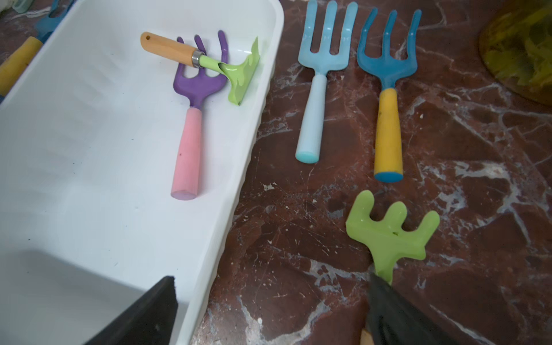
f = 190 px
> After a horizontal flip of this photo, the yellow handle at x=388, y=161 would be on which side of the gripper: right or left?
Left
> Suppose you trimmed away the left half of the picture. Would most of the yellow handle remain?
Yes
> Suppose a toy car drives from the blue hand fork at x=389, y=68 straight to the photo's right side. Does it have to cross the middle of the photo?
No
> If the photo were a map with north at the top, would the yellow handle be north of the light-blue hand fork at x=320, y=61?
No
